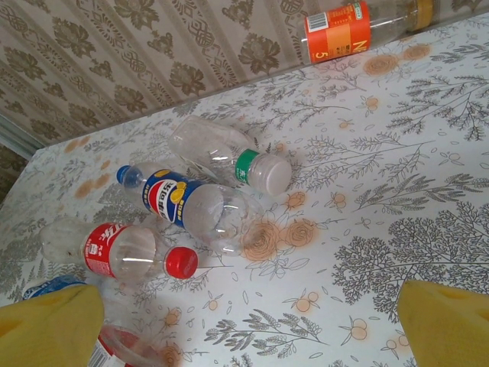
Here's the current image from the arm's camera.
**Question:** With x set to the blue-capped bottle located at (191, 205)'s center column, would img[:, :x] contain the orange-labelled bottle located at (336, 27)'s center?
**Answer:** no

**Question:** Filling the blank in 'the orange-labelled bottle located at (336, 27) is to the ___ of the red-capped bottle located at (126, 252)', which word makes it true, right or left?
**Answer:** right

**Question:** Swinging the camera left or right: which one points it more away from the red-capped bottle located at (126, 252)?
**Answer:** right

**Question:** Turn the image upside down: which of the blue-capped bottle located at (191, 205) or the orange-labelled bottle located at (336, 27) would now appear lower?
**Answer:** the orange-labelled bottle

